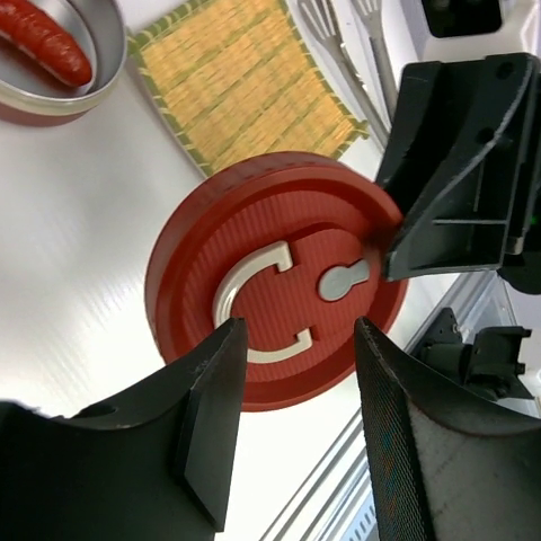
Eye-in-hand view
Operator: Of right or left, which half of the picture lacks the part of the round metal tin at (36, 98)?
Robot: Right.
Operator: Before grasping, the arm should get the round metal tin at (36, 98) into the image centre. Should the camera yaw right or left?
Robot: Left.
